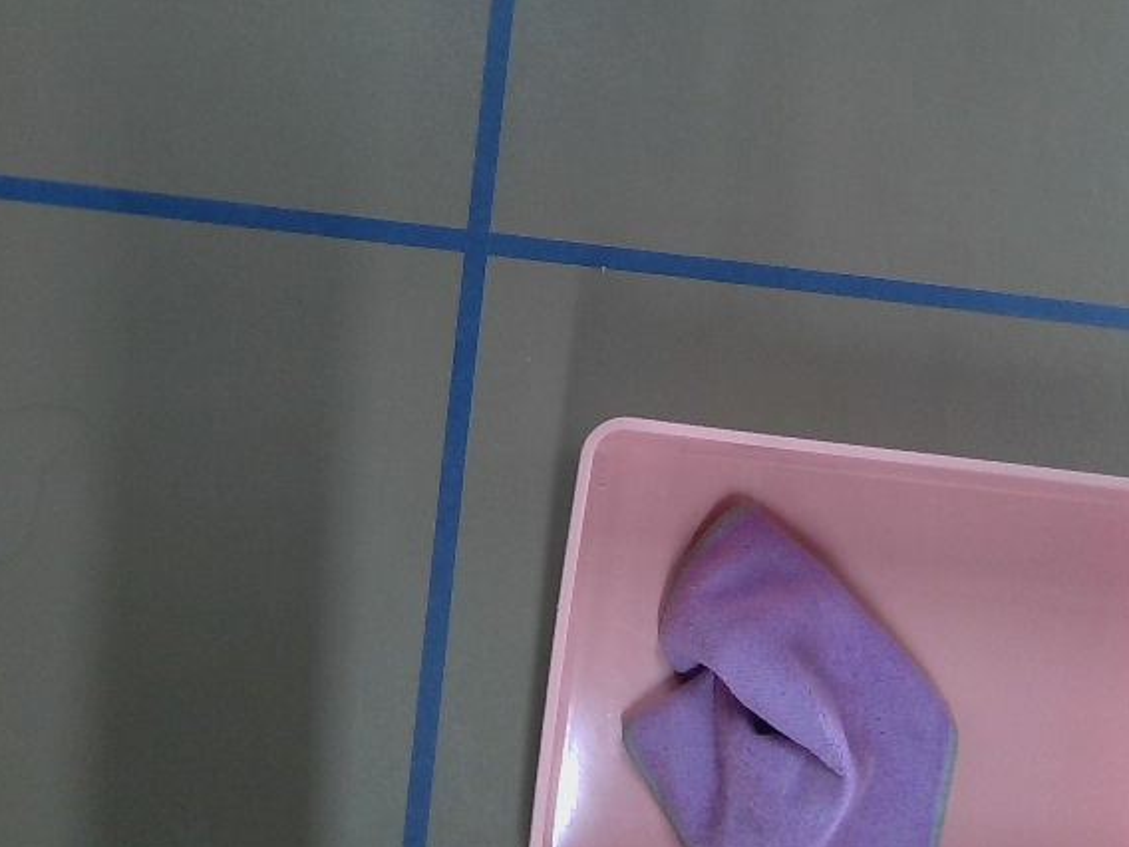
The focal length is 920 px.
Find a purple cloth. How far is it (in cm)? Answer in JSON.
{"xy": [796, 760], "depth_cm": 35.2}
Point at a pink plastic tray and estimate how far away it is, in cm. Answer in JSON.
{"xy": [1060, 599], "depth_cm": 42.7}
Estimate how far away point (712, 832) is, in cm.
38.2
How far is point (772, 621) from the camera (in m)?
0.367
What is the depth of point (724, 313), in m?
0.414
